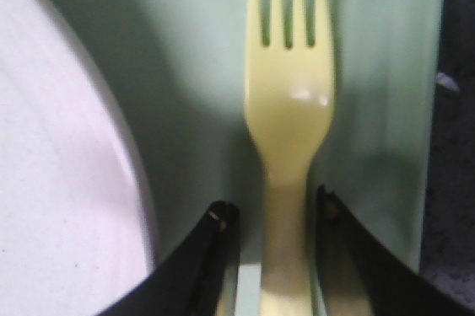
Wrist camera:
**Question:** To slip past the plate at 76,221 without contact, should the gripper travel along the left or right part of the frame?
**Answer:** Right

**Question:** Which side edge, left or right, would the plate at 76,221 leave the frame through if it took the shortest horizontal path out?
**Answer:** Left

